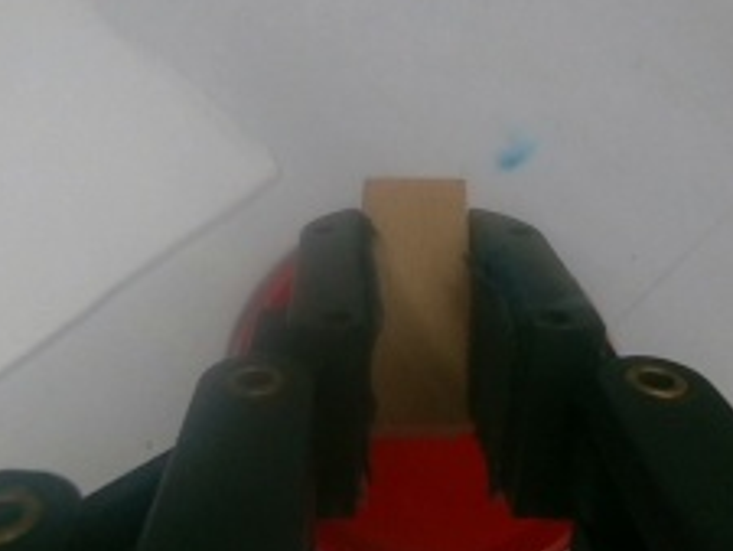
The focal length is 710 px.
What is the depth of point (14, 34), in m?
0.187
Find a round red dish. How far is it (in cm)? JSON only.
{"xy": [434, 503], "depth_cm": 12.9}
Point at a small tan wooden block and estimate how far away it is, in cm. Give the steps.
Position in the image: (418, 285)
Edge pixels: (414, 180), (418, 434)
Apparent size = √((418 − 414)² + (434 − 180)²) = 254 px
Real size ≈ 3.7 cm
Distance from the camera = focal length × real size / apparent size = 710 × 3.7 / 254 = 10.3 cm
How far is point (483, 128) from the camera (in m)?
0.182
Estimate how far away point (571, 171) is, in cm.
17.8
